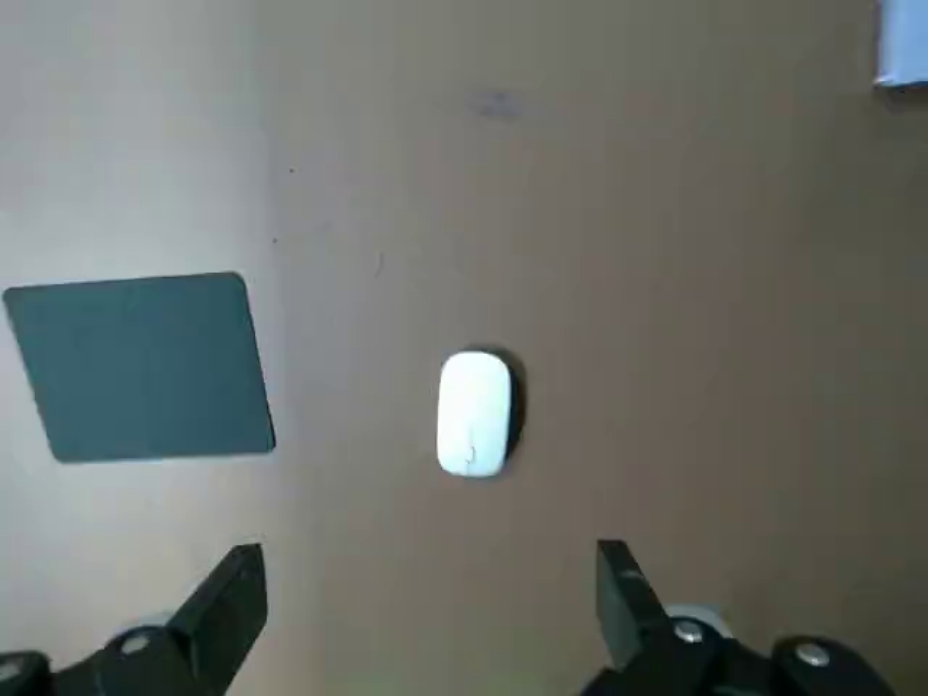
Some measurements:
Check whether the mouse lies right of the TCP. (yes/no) Yes
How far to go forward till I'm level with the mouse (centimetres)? 29.9 centimeters
